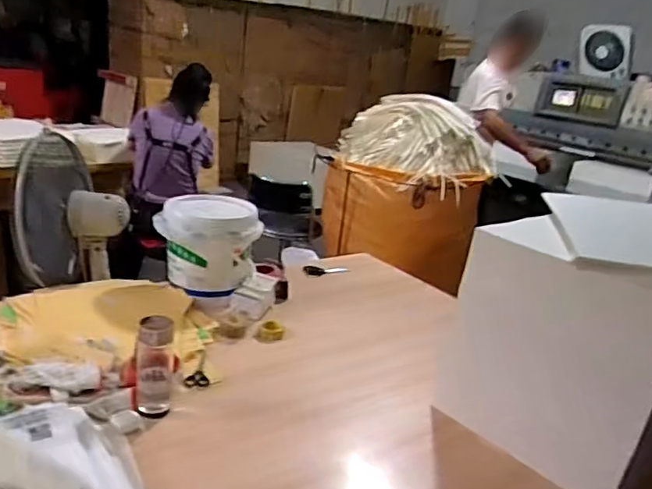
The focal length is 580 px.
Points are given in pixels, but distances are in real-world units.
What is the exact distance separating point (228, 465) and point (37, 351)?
0.52 metres

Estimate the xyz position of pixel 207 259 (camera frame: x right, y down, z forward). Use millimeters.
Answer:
(-289, 36, 1392)

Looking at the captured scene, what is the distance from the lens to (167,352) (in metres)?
1.04

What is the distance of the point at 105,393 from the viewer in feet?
3.42

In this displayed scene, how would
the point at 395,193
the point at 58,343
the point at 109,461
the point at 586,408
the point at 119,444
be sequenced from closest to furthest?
1. the point at 109,461
2. the point at 119,444
3. the point at 586,408
4. the point at 58,343
5. the point at 395,193

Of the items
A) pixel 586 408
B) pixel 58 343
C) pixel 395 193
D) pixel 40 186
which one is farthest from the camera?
pixel 395 193

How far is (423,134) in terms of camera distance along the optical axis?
8.761ft

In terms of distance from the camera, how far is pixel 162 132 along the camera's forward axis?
8.217 ft

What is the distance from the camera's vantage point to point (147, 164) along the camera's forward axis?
8.216 feet

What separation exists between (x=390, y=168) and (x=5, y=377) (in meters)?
1.97

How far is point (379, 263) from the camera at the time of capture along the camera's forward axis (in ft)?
6.57

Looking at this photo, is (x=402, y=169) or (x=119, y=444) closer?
(x=119, y=444)

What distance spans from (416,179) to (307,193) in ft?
1.68

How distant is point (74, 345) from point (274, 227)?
1.71 meters

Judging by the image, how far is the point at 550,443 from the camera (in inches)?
45.67

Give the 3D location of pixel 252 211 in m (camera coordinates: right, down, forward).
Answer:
(-0.196, -0.087, 1.540)

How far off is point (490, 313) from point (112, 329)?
0.81 meters

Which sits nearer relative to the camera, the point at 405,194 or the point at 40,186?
the point at 40,186

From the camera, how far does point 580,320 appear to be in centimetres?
104.7

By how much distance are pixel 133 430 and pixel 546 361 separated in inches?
30.91

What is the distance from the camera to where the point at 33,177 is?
4.956ft

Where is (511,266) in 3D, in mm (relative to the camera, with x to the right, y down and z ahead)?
(345, 42, 1111)

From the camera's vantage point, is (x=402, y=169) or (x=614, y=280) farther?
(x=402, y=169)
